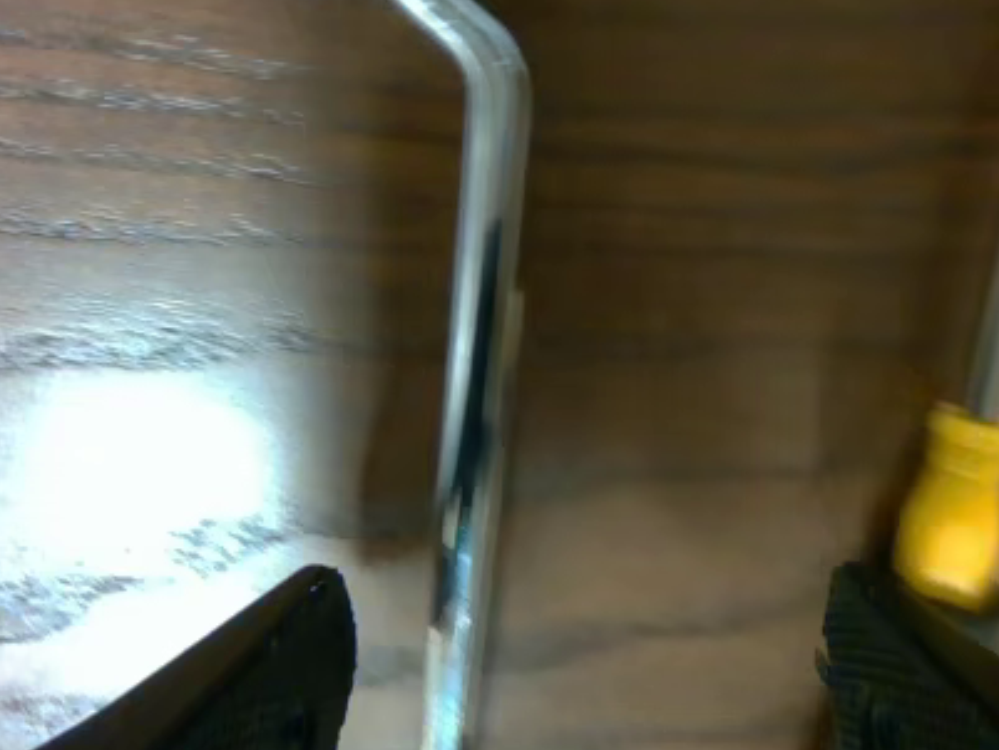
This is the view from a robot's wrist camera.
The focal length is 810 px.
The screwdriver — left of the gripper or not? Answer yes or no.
no

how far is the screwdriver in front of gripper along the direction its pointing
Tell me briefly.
It's 11mm.

